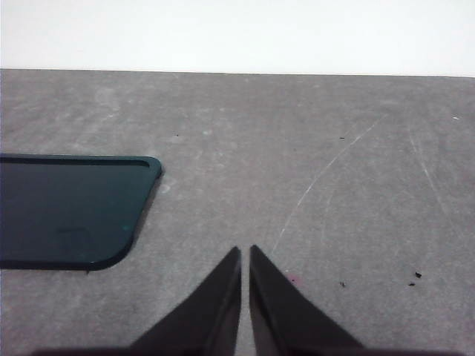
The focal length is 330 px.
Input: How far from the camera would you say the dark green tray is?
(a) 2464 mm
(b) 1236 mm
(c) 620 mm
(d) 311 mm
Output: d
